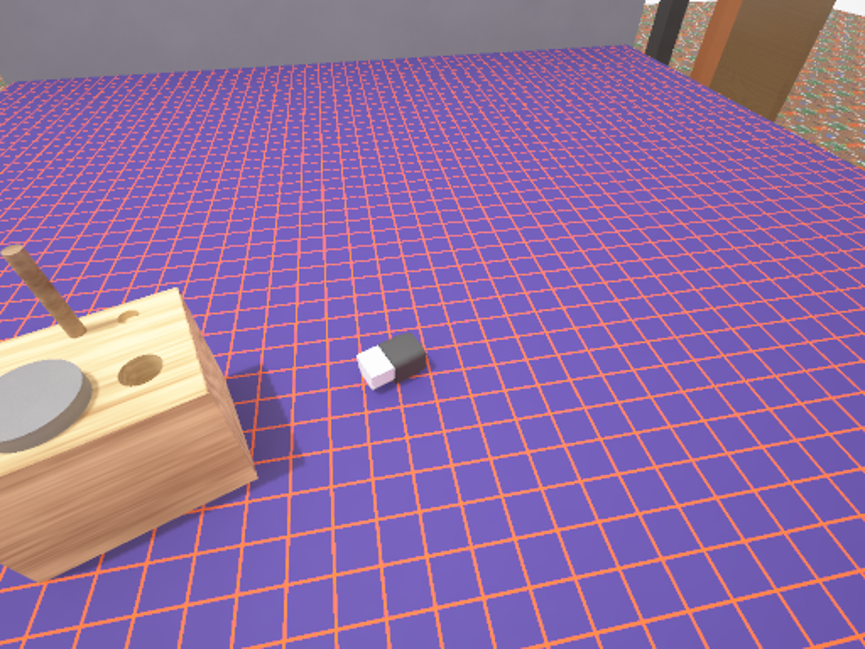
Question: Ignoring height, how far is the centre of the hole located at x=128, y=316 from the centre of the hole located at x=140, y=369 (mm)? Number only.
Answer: 35

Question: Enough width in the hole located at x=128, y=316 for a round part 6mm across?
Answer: yes

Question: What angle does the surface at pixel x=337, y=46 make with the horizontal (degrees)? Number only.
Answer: 90

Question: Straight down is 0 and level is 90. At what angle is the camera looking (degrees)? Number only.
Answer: 45

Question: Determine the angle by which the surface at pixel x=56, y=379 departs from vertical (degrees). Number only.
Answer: 90

